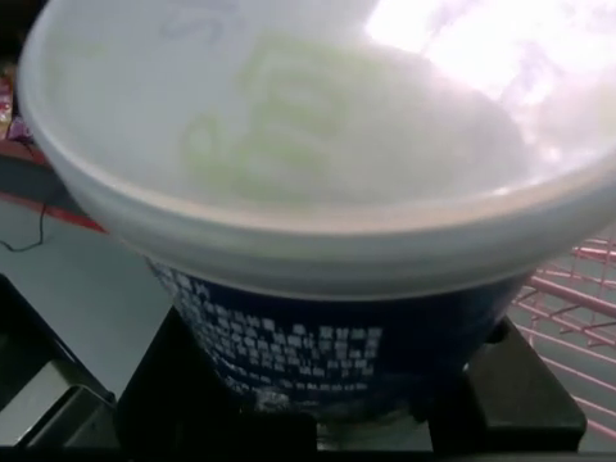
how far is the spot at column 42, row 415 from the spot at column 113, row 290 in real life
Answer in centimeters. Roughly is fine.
About 84 cm

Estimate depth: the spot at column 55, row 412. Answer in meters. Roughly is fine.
About 0.49 m

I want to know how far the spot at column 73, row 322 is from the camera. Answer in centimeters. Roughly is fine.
About 129 cm

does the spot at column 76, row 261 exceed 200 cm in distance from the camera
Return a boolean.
False

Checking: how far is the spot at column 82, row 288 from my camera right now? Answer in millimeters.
About 1320 mm

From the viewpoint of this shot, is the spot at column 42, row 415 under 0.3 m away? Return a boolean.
False

